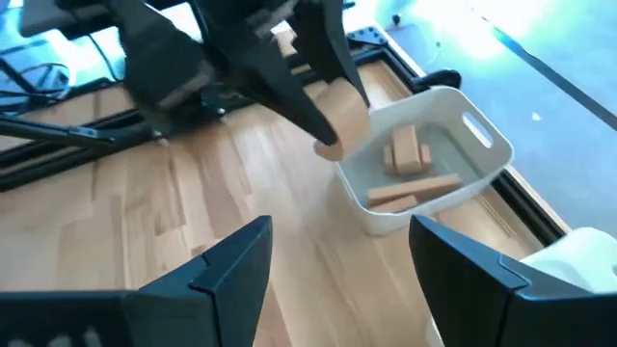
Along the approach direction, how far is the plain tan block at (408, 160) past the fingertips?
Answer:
29.4 centimetres
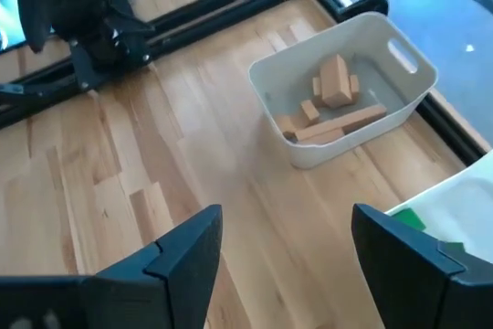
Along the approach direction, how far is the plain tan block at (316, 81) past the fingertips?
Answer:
33.1 centimetres
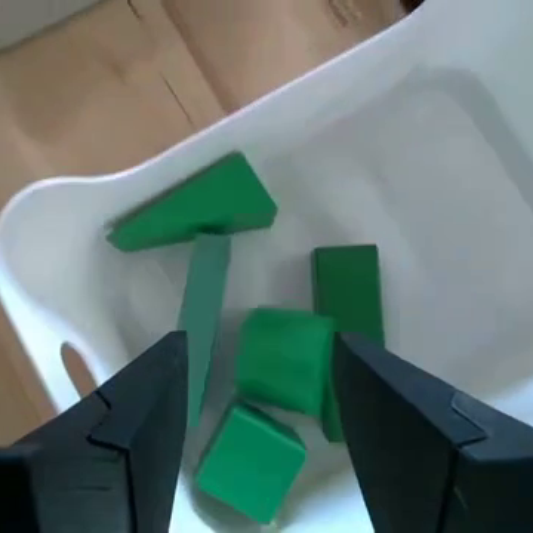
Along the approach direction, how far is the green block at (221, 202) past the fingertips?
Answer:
8.0 centimetres
